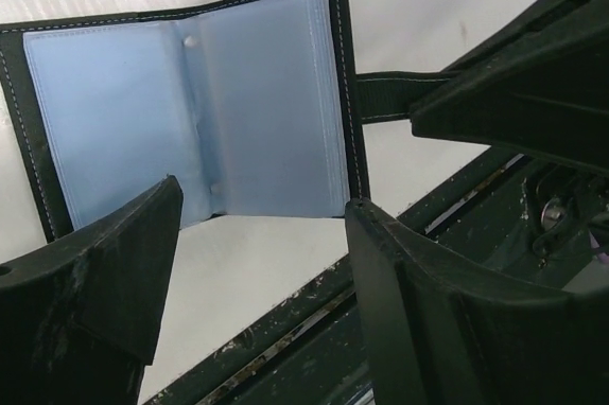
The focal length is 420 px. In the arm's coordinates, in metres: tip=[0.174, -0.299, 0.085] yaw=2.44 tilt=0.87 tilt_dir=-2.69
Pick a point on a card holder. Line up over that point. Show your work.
Card holder: pixel (227, 97)
Going straight down, the gripper lands at: (213, 183)
Offset right in the image ≈ 0.006 m
Offset up in the image ≈ 0.041 m
Image right, in the arm's axes = (cos(yaw), sin(yaw)) = (cos(2.44), sin(2.44)) = (-0.764, 0.645)
Image up, in the arm's axes = (-sin(yaw), cos(yaw)) = (-0.645, -0.764)
Move = offset right × image right + offset up × image up = 0.006 × (-0.764, 0.645) + 0.041 × (-0.645, -0.764) = (-0.031, -0.027) m
Goal = tip + move = (0.174, -0.299) + (-0.031, -0.027) = (0.143, -0.326) m
Length of the move = √((-0.031)² + (-0.027)²) = 0.041 m
Lined up already (within 0.02 m)? 0.041 ≥ 0.02, so no
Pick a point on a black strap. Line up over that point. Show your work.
Black strap: pixel (387, 94)
Going straight down, the gripper lands at: (213, 183)
Offset right in the image ≈ 0.053 m
Offset up in the image ≈ 0.041 m
Image right, in the arm's axes = (cos(yaw), sin(yaw)) = (cos(2.44), sin(2.44)) = (-0.764, 0.645)
Image up, in the arm's axes = (-sin(yaw), cos(yaw)) = (-0.645, -0.764)
Move = offset right × image right + offset up × image up = 0.053 × (-0.764, 0.645) + 0.041 × (-0.645, -0.764) = (-0.067, 0.003) m
Goal = tip + move = (0.174, -0.299) + (-0.067, 0.003) = (0.107, -0.296) m
Length of the move = √((-0.067)² + 0.003²) = 0.067 m
Lined up already (within 0.02 m)? 0.067 ≥ 0.02, so no
